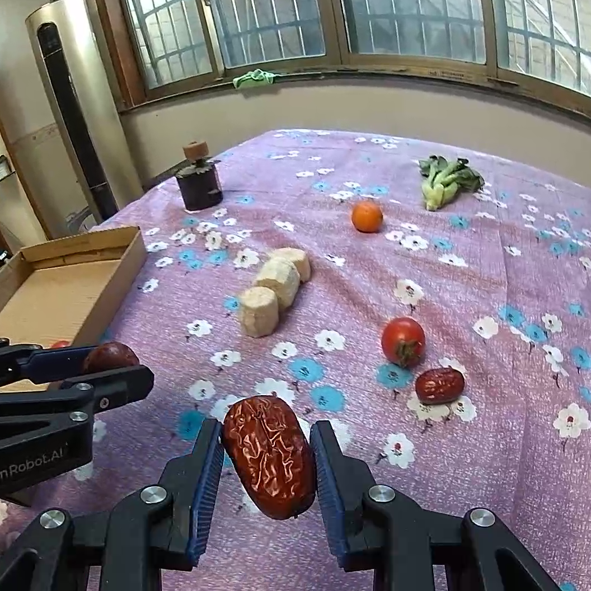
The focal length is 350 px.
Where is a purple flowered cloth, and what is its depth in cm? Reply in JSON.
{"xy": [536, 322], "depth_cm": 21.2}
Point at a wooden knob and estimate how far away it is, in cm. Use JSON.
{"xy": [197, 150], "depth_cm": 40.3}
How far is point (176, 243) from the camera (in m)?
0.39
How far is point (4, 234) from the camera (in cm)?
157.2
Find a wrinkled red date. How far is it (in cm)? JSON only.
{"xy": [266, 444], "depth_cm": 10.7}
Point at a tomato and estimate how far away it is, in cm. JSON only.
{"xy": [402, 335], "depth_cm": 19.9}
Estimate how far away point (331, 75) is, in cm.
102.2
